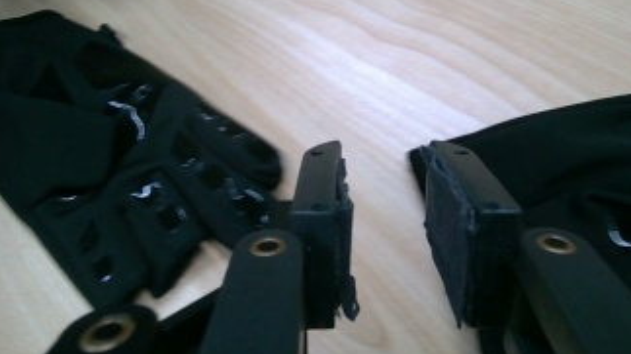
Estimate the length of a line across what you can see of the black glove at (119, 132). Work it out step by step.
True size ≈ 9.4 cm
Edges: (22, 216), (178, 82)
Size in the image = √((178 − 22)² + (216 − 82)²) = 206 px
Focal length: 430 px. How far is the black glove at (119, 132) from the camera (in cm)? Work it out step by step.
Distance from the camera = focal length × true size / size in the image = 430 × 9.4 / 206 = 19.6 cm
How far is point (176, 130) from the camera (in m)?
0.197
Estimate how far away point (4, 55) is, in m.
0.231
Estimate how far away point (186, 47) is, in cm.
24.2
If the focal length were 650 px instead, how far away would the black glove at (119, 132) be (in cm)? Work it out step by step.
Distance from the camera = focal length × true size / size in the image = 650 × 9.4 / 206 = 29.7 cm
